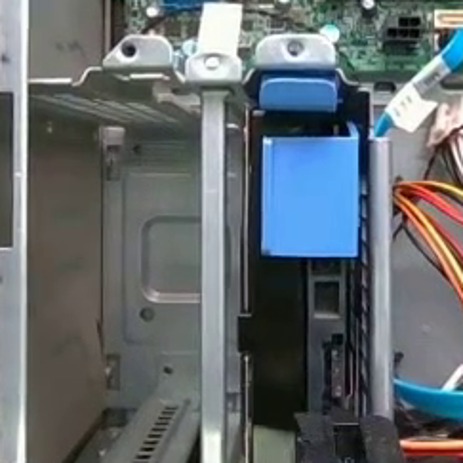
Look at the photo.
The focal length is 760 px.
Input: For the blue plastic latch located at [311, 174] to come early in a sideways sweep across the picture, which side should the sweep start on, right or left?
Output: Right
Input: If someone blew on the blue plastic latch located at [311, 174] from the side facing away from the middle of the photo, which way would it drift in the image, right or left?
Output: Left
